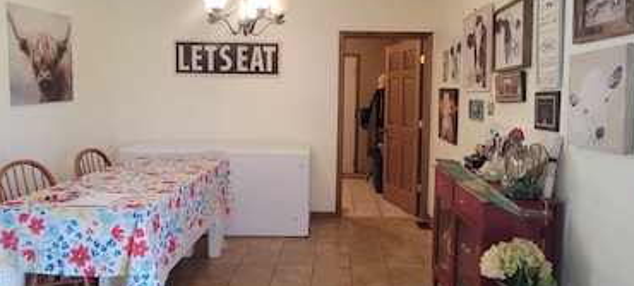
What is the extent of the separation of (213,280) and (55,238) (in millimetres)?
1443

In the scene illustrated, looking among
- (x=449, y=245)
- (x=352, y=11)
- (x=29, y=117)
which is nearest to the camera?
(x=449, y=245)

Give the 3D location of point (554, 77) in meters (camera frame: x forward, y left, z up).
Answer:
(2.13, -1.14, 0.32)

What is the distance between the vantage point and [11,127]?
3.34m

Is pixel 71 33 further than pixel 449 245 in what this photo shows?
Yes

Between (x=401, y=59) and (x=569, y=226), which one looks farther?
(x=401, y=59)

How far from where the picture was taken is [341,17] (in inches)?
186

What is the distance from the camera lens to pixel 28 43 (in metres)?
3.47

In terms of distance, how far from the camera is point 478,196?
2.17 meters

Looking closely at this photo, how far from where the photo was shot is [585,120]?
6.12 ft

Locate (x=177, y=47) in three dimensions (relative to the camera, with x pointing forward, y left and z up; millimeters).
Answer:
(4787, 1488, 1032)

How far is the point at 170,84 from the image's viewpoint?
4.85 metres

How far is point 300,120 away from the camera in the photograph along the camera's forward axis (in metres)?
4.86

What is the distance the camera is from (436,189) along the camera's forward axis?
307cm

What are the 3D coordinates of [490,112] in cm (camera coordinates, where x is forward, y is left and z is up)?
(305, -119, 22)

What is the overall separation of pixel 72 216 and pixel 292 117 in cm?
296

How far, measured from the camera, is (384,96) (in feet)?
19.9

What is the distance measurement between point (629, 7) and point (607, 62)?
0.70ft

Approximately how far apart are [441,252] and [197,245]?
2.18 meters

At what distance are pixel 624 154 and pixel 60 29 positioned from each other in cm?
414

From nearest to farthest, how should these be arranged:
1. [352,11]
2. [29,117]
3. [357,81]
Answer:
1. [29,117]
2. [352,11]
3. [357,81]

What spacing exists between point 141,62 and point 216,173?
6.81ft

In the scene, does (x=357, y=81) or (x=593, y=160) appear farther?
(x=357, y=81)
